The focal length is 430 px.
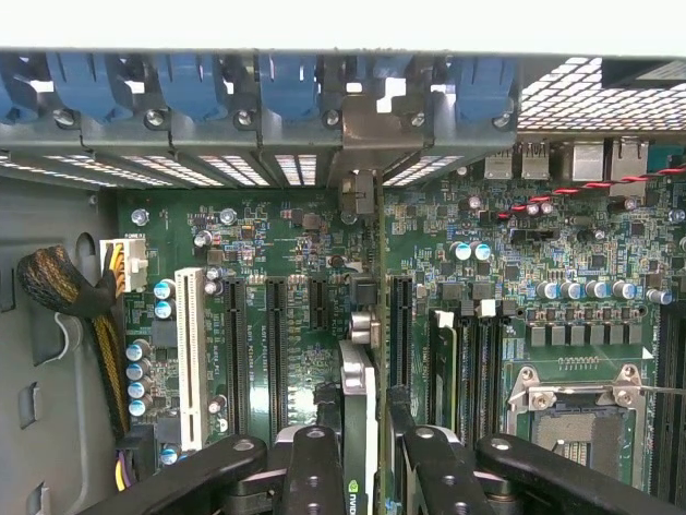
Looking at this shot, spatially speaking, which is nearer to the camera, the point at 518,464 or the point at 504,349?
the point at 518,464

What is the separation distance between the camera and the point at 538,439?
223mm

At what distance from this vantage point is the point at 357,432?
0.466ft

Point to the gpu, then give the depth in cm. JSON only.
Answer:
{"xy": [360, 406], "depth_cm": 14.1}

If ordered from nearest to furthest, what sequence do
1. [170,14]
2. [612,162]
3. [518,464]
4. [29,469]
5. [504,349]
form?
1. [170,14]
2. [518,464]
3. [29,469]
4. [612,162]
5. [504,349]

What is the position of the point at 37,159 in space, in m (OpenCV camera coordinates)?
(-0.082, -0.026, 0.114)

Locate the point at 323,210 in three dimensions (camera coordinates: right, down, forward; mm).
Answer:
(-10, -23, 210)

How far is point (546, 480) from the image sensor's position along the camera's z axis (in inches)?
3.36

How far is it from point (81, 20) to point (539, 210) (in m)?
0.200

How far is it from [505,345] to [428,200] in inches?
3.33

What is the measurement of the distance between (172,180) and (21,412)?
0.098 m

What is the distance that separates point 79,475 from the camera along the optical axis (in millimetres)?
179

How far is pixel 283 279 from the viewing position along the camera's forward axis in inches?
8.20

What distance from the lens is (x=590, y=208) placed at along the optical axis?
8.60 inches

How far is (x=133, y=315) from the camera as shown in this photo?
20.7cm

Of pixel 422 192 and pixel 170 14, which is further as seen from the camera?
pixel 422 192

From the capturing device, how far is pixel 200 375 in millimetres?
200

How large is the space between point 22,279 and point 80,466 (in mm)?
93
